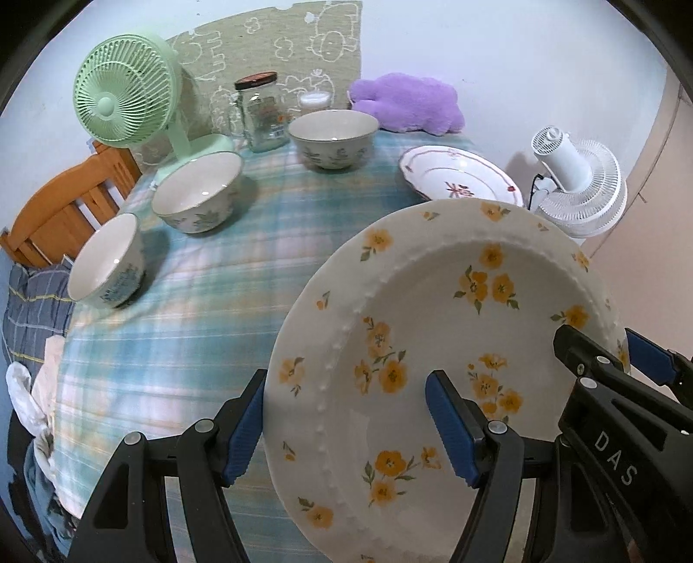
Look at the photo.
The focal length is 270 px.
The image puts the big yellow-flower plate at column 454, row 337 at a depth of 12.5 cm.
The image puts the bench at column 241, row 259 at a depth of 27.3 cm.
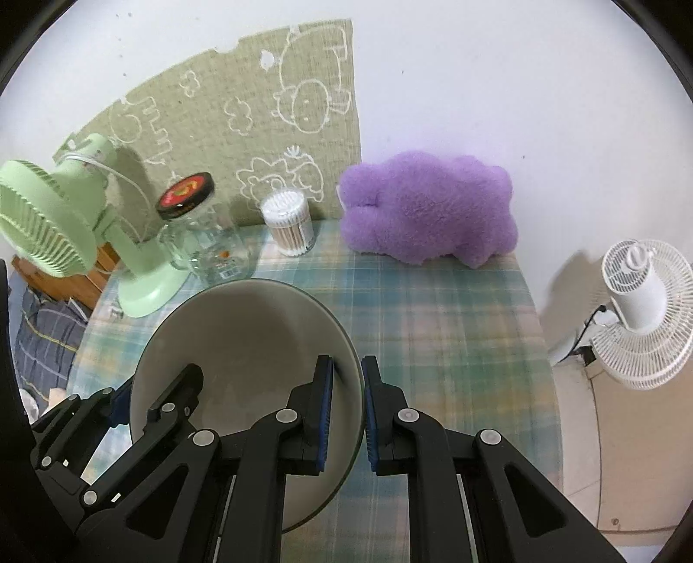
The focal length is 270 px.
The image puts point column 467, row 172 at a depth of 25.5 cm.
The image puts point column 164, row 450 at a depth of 7.7 cm.
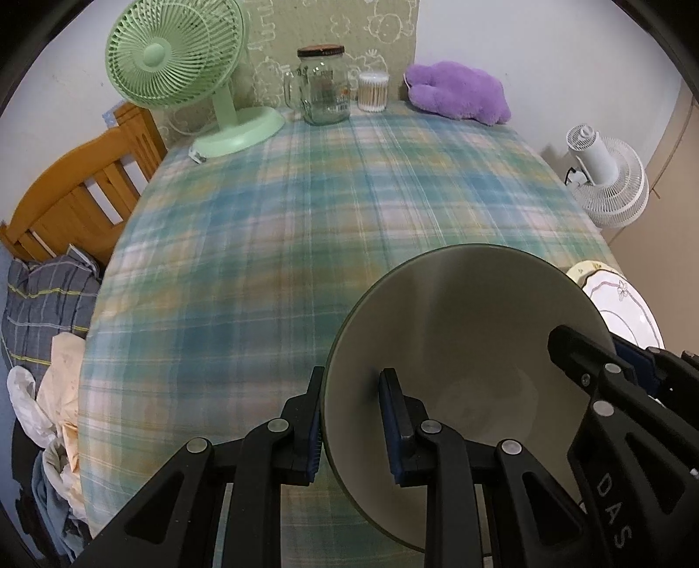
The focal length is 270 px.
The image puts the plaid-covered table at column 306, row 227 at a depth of 25.4 cm.
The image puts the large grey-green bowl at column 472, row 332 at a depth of 13.1 cm.
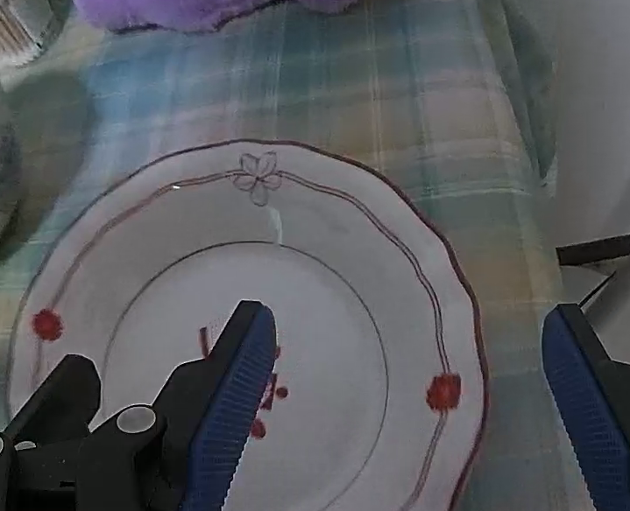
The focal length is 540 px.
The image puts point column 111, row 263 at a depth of 21.3 cm.
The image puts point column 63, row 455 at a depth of 8.4 cm.
